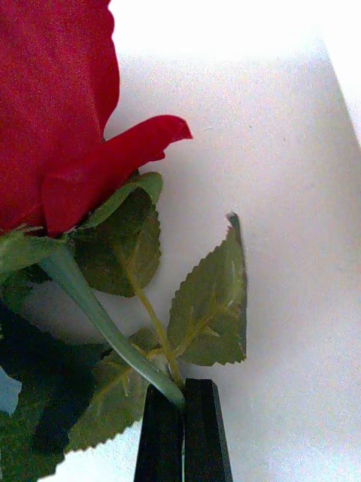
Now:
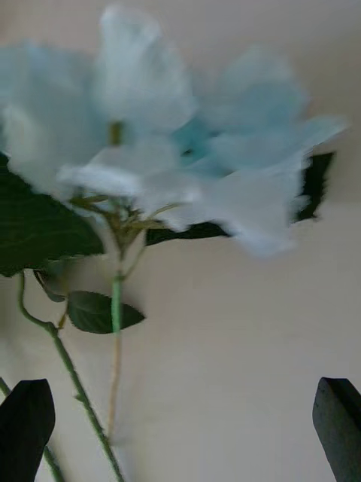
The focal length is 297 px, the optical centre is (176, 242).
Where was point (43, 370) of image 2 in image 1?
out of view
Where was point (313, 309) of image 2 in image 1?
out of view
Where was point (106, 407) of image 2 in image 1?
out of view
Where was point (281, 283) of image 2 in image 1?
out of view
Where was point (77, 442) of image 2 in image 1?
out of view
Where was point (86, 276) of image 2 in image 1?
out of view
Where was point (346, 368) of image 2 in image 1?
out of view
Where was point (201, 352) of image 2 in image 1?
out of view
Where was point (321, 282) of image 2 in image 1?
out of view
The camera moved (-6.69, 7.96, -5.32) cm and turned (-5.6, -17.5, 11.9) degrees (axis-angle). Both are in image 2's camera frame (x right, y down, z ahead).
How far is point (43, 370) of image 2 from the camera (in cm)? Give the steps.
Match in image 1: out of view, so can't triangulate
Depth: about 25.5 cm
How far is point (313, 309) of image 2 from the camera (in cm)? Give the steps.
Match in image 1: out of view, so can't triangulate
Depth: about 17.9 cm
